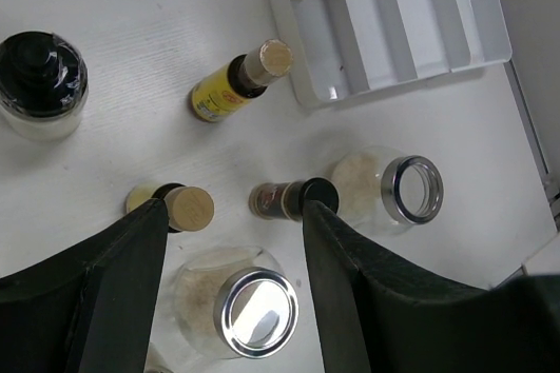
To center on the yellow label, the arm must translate left.
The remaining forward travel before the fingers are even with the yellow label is 0.19 meters.
